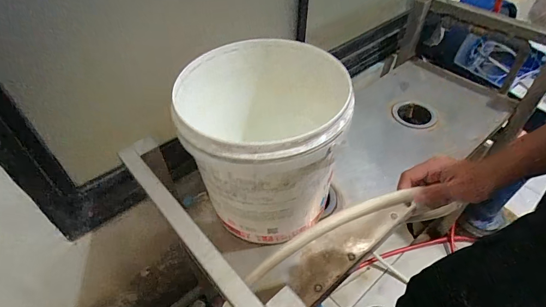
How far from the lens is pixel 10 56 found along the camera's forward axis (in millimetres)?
628

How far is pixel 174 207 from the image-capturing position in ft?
1.711

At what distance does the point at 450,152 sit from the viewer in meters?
0.862

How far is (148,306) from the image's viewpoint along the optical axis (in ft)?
3.534

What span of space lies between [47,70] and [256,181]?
0.508 m

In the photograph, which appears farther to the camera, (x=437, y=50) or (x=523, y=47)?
(x=437, y=50)

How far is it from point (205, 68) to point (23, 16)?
0.300 m

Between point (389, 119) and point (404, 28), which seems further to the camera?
point (404, 28)

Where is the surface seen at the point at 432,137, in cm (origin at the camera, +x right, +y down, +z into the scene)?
(44.1, -4.4, 91.2)

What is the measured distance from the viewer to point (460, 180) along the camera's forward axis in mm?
440

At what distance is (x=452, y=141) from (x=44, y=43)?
3.131ft

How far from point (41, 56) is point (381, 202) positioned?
669 millimetres

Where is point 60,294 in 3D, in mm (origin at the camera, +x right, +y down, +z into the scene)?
(-526, 350, 794)

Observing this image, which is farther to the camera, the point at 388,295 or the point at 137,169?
the point at 388,295

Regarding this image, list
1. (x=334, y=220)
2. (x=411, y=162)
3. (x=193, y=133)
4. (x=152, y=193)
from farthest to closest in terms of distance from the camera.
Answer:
(x=411, y=162) > (x=152, y=193) > (x=193, y=133) > (x=334, y=220)

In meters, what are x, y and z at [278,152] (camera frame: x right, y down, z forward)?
(0.007, 0.000, 0.469)

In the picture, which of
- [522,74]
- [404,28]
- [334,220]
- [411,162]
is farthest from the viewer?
[404,28]

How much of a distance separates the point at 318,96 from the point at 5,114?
0.577 m

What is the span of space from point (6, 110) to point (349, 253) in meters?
0.667

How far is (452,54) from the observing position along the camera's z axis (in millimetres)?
1172

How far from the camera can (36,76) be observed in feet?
2.240

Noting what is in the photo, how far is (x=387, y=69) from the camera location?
47.64 inches

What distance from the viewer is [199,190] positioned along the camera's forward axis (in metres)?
0.805
